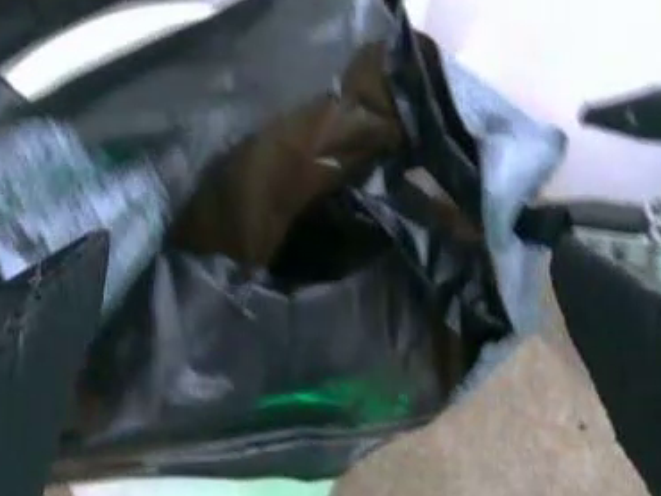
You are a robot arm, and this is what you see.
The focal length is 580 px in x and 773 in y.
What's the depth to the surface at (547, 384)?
Relative to the camera, the surface at (547, 384) sits at a depth of 635 mm.

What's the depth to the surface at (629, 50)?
Relative to the camera, the surface at (629, 50) sits at a depth of 667 mm.

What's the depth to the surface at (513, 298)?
Relative to the camera, the surface at (513, 298) sits at a depth of 289 mm.

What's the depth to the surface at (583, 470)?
Relative to the camera, the surface at (583, 470) sits at a depth of 577 mm.

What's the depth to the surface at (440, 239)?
Relative to the camera, the surface at (440, 239) sits at a depth of 284 mm.

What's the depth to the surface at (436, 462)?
Relative to the camera, the surface at (436, 462) sits at a depth of 561 mm.

